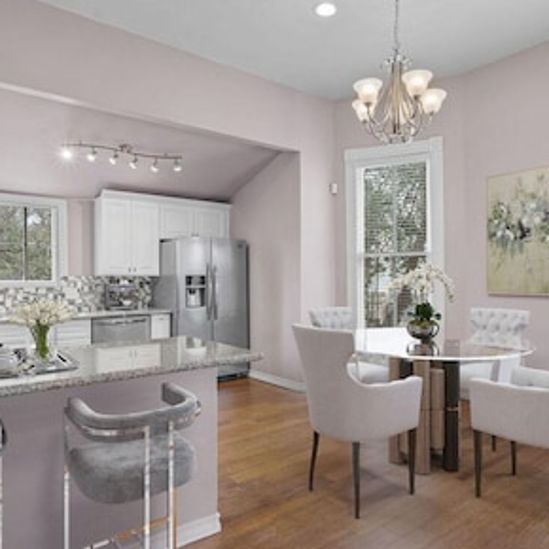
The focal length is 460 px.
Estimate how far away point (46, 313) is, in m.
1.967
